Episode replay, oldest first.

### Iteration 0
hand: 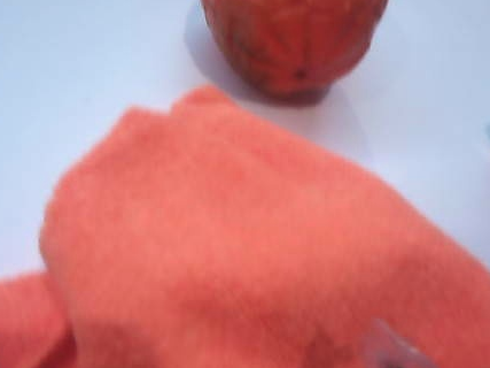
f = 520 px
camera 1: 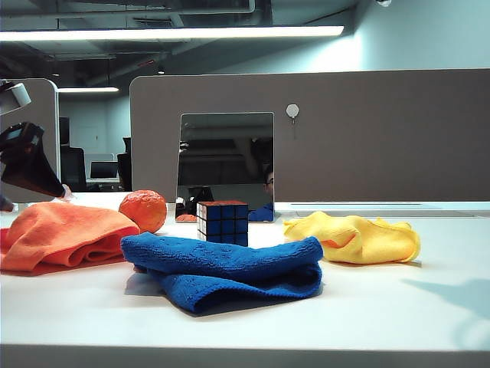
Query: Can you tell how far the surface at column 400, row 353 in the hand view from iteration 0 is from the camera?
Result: 14.1 cm

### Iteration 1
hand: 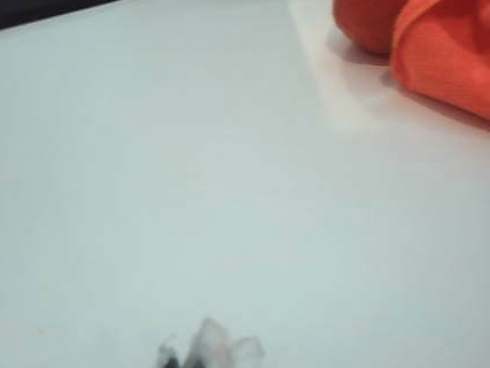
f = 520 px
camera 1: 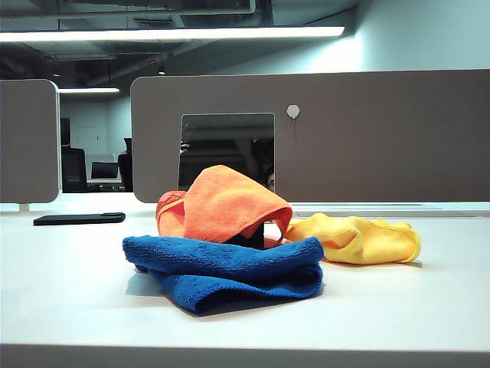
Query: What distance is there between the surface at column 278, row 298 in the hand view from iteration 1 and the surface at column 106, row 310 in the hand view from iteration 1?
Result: 7.3 cm
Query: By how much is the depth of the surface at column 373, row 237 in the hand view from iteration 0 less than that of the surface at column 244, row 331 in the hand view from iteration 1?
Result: 6.7 cm
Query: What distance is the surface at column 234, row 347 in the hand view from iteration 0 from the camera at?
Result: 12.0 cm
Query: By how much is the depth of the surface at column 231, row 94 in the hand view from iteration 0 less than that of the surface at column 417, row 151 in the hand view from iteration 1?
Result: 5.5 cm
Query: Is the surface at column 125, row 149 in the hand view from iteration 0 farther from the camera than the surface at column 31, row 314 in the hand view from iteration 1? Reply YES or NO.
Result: NO
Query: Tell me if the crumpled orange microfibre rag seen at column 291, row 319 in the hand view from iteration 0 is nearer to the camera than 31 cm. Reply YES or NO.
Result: YES
